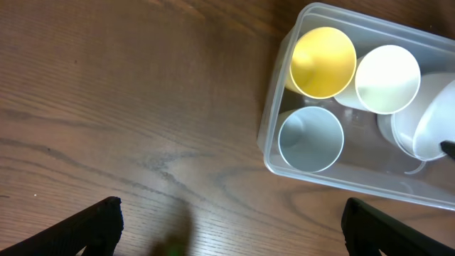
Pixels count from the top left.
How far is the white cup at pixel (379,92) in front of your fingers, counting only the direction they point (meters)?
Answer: 0.197
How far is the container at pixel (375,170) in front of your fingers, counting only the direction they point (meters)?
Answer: 0.229
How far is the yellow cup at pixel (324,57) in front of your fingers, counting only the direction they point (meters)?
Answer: 0.233
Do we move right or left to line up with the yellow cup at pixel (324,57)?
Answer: right
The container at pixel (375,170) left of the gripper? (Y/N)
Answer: N.
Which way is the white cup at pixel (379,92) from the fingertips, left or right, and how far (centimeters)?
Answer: 18.2 to the right
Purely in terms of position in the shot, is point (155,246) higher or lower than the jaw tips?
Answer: Lower.
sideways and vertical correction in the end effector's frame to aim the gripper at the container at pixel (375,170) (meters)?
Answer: 0.232 to the right, 0.149 down
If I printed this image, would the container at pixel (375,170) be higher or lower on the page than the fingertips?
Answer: Higher.
